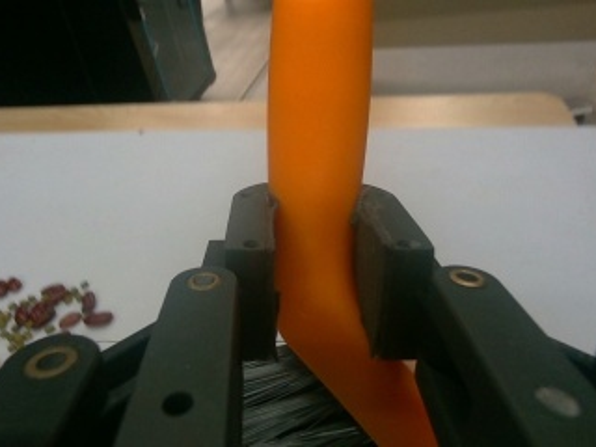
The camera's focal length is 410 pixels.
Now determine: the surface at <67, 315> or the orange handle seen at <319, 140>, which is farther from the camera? The surface at <67, 315>
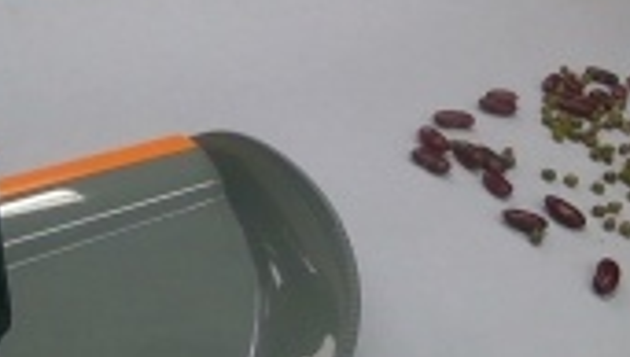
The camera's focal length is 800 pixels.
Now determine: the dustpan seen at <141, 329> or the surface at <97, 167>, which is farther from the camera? The surface at <97, 167>
